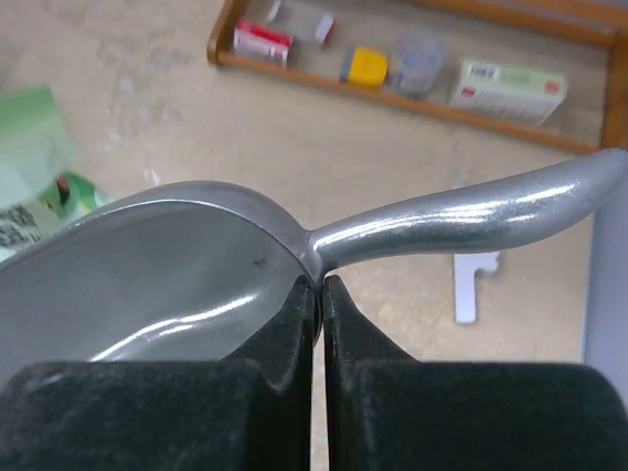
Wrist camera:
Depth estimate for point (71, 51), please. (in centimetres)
54.8 cm
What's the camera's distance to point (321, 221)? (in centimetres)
47.6 cm
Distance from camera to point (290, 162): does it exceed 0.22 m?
Yes
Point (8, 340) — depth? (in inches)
6.2 in
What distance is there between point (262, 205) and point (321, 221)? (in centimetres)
34.6 cm
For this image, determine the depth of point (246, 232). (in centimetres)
14.8 cm
